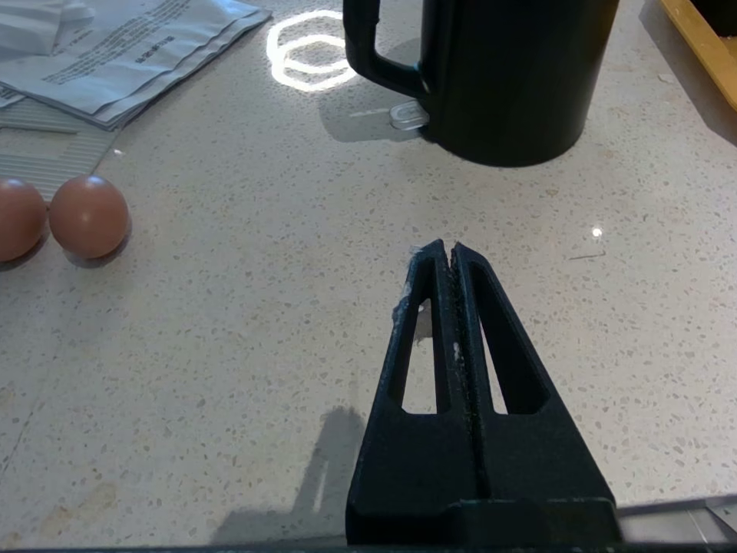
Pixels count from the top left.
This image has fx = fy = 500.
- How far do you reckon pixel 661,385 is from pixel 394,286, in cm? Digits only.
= 16.8
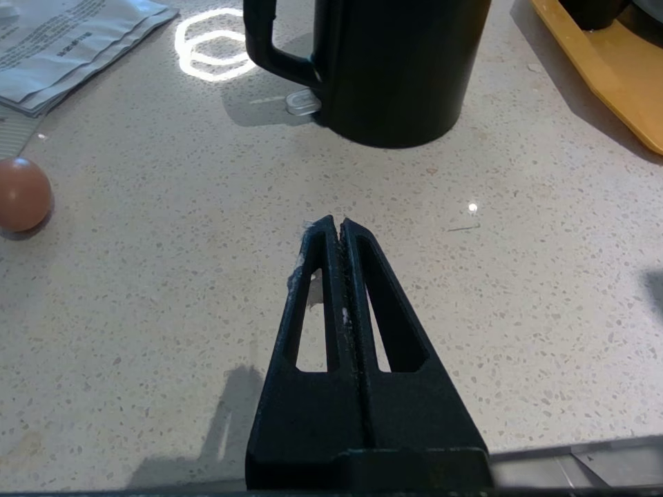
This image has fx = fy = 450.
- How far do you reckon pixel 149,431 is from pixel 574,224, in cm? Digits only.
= 33.0
